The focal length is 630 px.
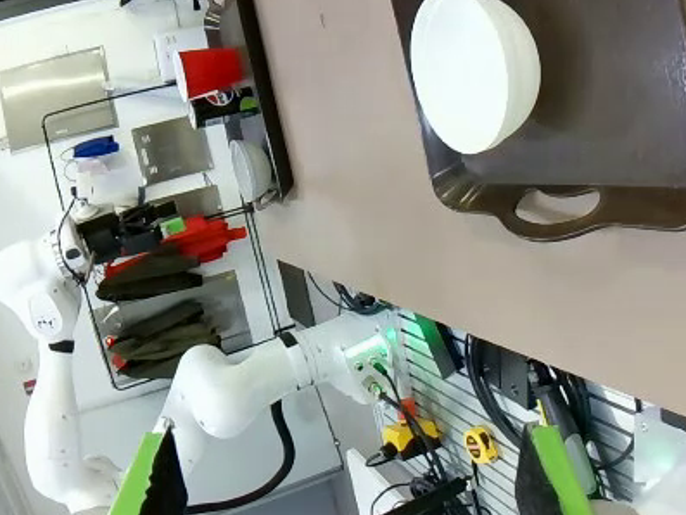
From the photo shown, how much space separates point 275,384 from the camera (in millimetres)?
1140

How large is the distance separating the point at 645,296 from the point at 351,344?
2.685 ft

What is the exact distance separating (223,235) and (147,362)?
41.12 inches

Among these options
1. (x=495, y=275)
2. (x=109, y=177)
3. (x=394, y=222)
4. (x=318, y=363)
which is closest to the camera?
(x=495, y=275)

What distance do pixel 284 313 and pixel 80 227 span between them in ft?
12.257

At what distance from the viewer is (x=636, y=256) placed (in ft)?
1.218

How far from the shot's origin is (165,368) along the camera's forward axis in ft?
13.560

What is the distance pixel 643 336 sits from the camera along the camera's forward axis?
38.2 cm

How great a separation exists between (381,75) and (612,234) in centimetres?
32.5

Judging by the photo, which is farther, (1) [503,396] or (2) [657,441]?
(1) [503,396]

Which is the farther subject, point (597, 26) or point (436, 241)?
point (436, 241)

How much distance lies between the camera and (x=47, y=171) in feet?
14.016

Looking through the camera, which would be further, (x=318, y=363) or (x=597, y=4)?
(x=318, y=363)

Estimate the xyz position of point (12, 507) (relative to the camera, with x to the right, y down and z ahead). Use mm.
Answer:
(-2637, 1987, 4258)

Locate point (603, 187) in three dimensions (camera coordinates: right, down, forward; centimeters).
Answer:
(16.8, -4.5, 37.9)

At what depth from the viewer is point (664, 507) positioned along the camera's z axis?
0.469m

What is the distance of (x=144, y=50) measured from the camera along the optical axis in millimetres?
4405

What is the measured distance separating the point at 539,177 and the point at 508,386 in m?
0.443

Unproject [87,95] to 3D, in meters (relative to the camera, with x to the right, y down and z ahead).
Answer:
(-1.909, -1.212, 4.324)

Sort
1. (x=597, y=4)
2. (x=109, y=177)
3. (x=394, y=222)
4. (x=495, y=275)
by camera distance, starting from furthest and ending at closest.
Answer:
1. (x=109, y=177)
2. (x=394, y=222)
3. (x=495, y=275)
4. (x=597, y=4)

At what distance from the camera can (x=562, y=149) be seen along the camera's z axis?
40.6 centimetres

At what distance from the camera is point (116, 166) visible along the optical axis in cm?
429.9

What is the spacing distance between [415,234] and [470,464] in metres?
0.522
